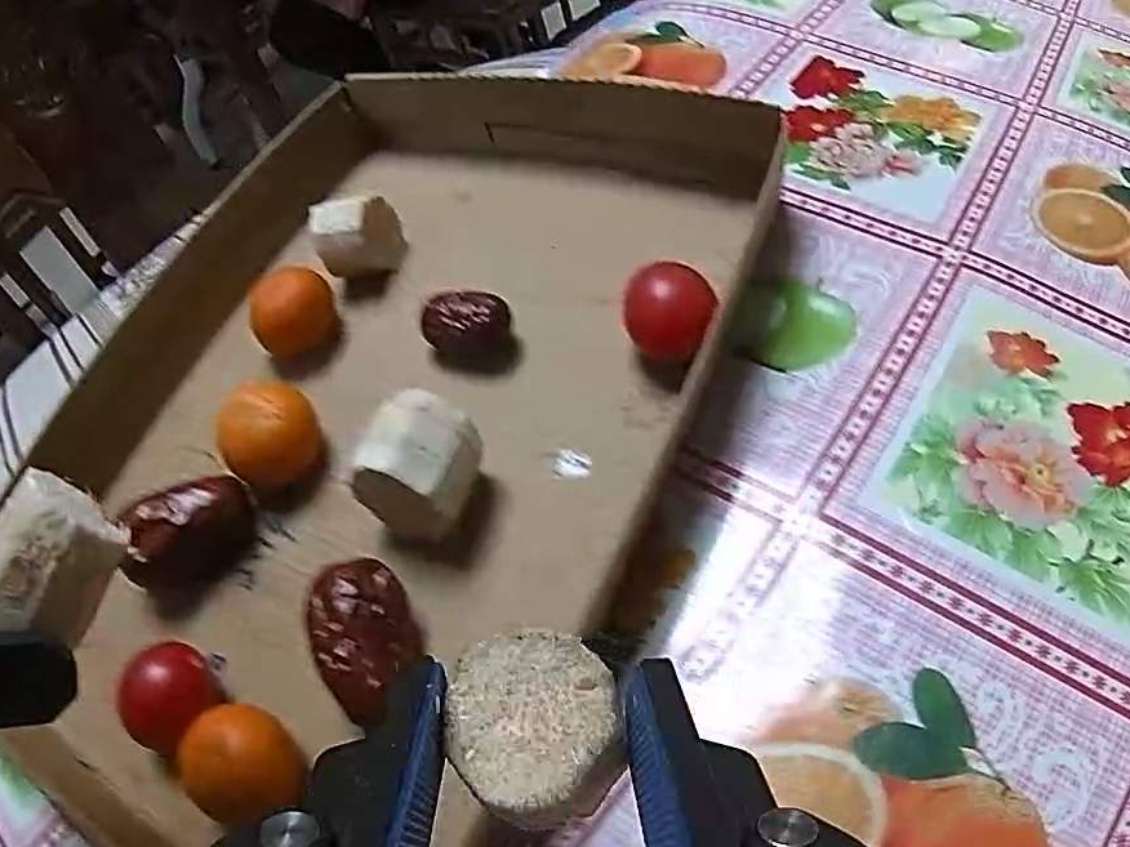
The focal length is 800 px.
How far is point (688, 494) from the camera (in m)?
0.226
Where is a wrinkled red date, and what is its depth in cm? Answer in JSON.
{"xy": [363, 627], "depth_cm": 19.6}
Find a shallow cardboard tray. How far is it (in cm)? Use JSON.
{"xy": [534, 191], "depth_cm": 30.7}
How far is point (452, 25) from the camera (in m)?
1.173
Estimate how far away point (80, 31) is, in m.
0.623
